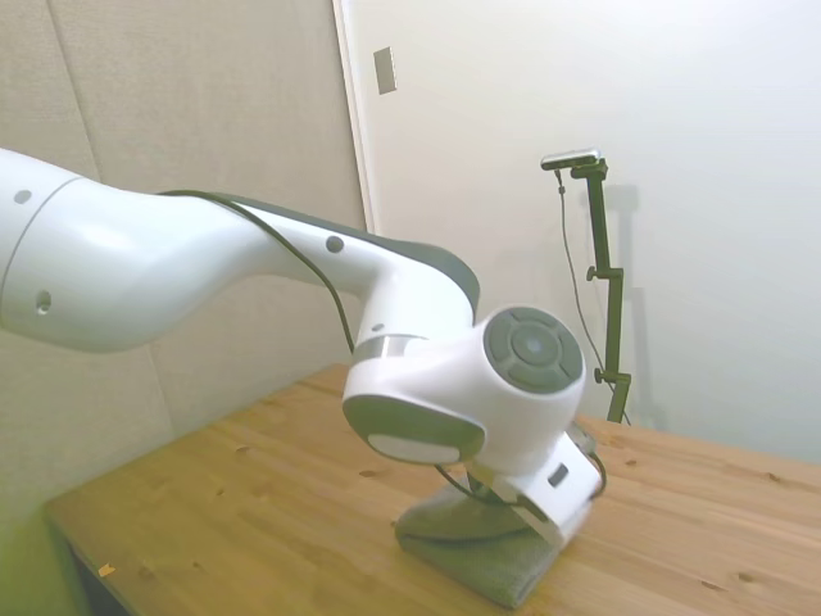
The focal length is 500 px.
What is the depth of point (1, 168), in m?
0.29
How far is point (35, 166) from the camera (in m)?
0.31
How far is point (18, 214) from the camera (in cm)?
28.3
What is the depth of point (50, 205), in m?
0.29
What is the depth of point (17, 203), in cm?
28.5
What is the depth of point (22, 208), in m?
0.28
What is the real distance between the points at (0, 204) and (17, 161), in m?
0.04
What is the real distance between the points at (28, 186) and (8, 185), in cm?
0.9
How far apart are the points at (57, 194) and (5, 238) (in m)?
0.04
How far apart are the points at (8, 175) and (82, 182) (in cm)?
3.7
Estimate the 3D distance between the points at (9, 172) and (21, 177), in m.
0.007
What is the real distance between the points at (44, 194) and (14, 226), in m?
0.03
